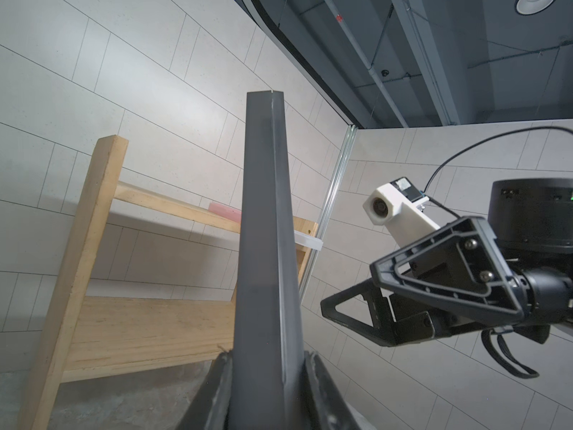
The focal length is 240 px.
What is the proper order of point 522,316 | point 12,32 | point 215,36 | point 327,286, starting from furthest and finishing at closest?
point 327,286 → point 215,36 → point 12,32 → point 522,316

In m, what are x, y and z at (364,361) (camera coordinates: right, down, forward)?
(0.268, 0.477, 0.831)

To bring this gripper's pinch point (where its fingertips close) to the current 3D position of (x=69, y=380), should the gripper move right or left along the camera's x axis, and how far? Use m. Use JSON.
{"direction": "left", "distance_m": 0.251}

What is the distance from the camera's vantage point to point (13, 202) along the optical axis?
0.43 m

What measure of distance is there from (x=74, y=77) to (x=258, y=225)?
1.925ft

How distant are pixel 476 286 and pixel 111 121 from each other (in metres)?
0.66

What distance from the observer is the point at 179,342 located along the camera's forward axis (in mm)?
397

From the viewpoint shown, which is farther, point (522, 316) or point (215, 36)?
point (215, 36)

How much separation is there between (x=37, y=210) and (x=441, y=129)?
1.14 meters

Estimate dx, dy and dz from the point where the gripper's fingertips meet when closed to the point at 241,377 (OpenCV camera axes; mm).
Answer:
(-11, 3, -5)

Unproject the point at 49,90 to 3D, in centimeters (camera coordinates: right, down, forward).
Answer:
(-45.4, -22.4, 44.2)

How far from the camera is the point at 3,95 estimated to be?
40.4 cm

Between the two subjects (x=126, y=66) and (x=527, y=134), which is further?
(x=527, y=134)

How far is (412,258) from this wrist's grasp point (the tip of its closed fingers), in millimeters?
141

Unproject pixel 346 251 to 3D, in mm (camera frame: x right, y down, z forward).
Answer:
(235, 140, 964)

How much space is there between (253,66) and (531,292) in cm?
73.9

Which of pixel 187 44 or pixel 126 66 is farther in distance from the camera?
pixel 187 44

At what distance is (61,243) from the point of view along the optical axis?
490 millimetres

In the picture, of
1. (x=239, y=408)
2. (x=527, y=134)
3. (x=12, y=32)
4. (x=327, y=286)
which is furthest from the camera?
(x=327, y=286)

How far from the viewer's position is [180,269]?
0.68 m

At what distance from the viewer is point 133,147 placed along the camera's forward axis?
54.8 centimetres

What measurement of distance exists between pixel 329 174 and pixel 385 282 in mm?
884

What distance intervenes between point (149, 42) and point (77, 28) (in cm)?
12.9

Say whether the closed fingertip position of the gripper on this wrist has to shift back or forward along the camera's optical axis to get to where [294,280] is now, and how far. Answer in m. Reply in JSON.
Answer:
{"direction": "forward", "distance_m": 0.021}

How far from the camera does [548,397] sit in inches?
23.08

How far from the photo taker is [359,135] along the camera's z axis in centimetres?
105.4

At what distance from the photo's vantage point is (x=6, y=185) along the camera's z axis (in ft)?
1.38
